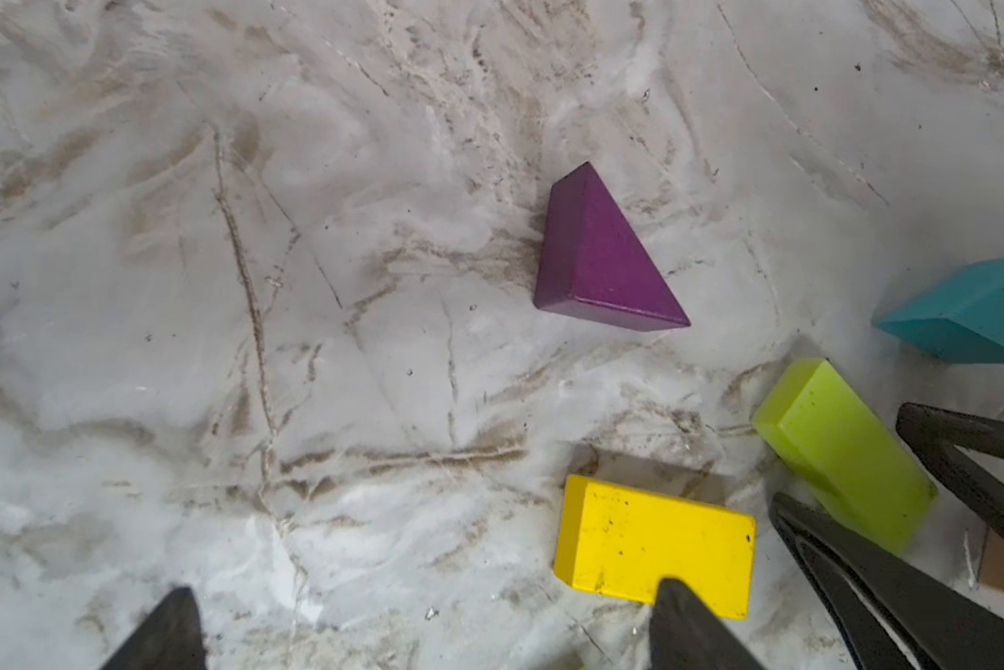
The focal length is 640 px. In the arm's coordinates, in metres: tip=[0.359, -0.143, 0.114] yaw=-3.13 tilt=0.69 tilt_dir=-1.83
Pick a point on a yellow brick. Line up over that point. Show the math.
Yellow brick: pixel (637, 538)
Spot straight below the gripper: (350, 498)
Error right in the picture ≈ 0.086 m
Error up in the picture ≈ -0.011 m
Picture right, in the arm's axes = (cos(yaw), sin(yaw)) = (cos(-3.13), sin(-3.13)) = (-1.000, -0.012)
Picture up, in the arm's axes = (-sin(yaw), cos(yaw)) = (0.012, -1.000)
Move = error right × picture right + error up × picture up = 0.086 × (-1.000, -0.012) + (-0.011) × (0.012, -1.000) = (-0.086, 0.010) m
New position = tip + move = (0.359, -0.143) + (-0.086, 0.010) = (0.273, -0.133) m
Length of the move = √((-0.086)² + 0.010²) = 0.087 m
Lined up before moving (within 0.02 m)? 0.087 ≥ 0.02, so no
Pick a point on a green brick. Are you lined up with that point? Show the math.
Green brick: pixel (825, 433)
Spot straight below the gripper: (350, 498)
Error right in the picture ≈ 0.157 m
Error up in the picture ≈ 0.017 m
Picture right, in the arm's axes = (cos(yaw), sin(yaw)) = (cos(-3.13), sin(-3.13)) = (-1.000, -0.012)
Picture up, in the arm's axes = (-sin(yaw), cos(yaw)) = (0.012, -1.000)
Move = error right × picture right + error up × picture up = 0.157 × (-1.000, -0.012) + 0.017 × (0.012, -1.000) = (-0.157, -0.019) m
New position = tip + move = (0.359, -0.143) + (-0.157, -0.019) = (0.202, -0.162) m
Length of the move = √((-0.157)² + (-0.019)²) = 0.158 m
Lined up (within 0.02 m)? 0.158 ≥ 0.02, so no
